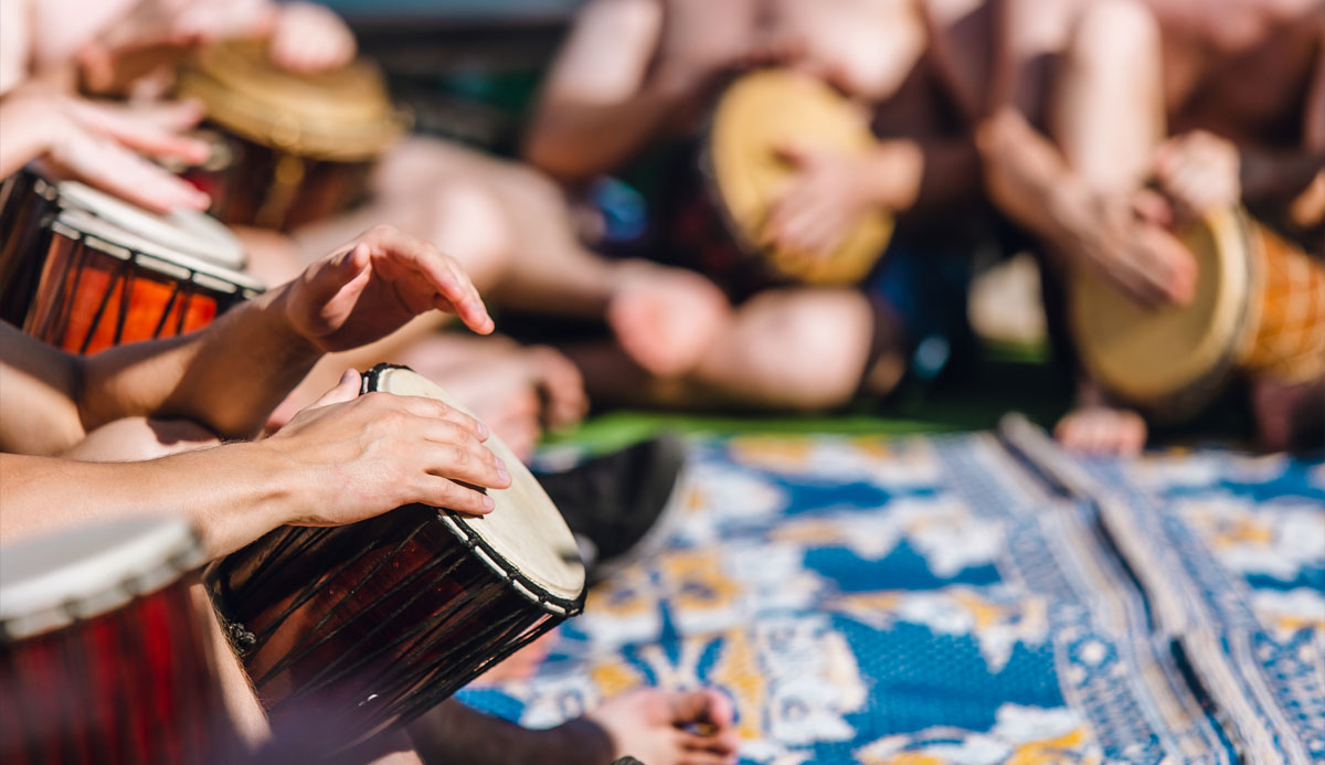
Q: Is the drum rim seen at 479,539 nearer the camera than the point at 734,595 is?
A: yes
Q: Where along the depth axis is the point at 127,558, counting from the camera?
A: The camera is 3.7 feet from the point at 127,558.
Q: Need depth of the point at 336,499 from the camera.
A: Depth: 4.2 feet.
